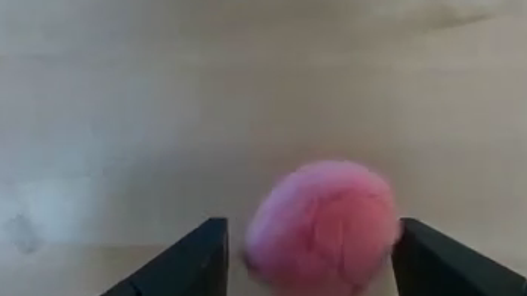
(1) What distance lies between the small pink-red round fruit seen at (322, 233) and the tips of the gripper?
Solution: 0.7 cm
